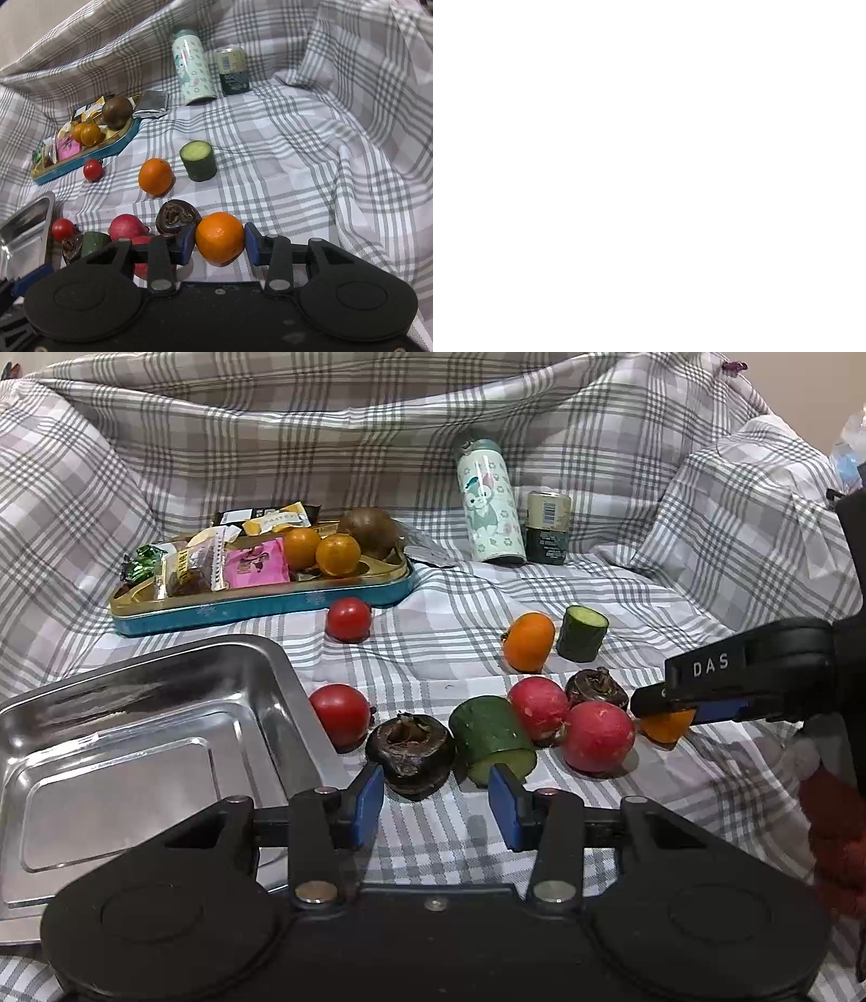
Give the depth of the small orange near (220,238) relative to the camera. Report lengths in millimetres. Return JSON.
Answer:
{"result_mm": 123}
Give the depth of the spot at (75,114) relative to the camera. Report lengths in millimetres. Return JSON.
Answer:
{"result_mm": 416}
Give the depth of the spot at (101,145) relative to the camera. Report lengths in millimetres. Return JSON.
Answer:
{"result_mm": 289}
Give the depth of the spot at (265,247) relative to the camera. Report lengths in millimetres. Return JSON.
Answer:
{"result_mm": 95}
